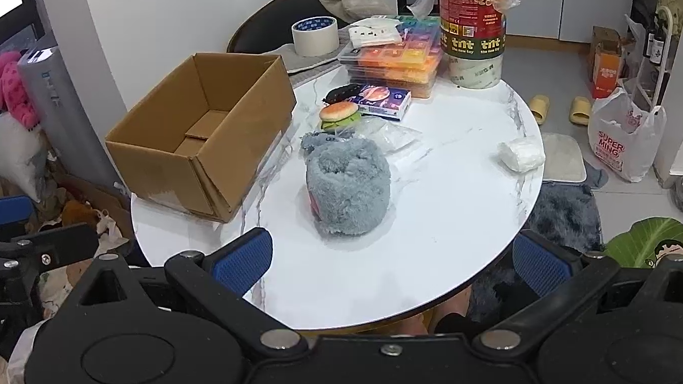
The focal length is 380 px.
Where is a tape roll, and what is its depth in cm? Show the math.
Position in the image: (315, 36)
Edges: (293, 39), (338, 33)
Apparent size = sqrt((338 - 293)^2 + (39 - 33)^2) = 45 px
True size ≈ 8.3 cm
Distance = focal length * true size / apparent size = 380 * 8.3 / 45 = 70.1 cm
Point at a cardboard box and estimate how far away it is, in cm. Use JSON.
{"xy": [203, 168], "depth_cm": 31.8}
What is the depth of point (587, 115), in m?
1.60
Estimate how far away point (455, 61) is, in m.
0.54
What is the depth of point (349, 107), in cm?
46.6
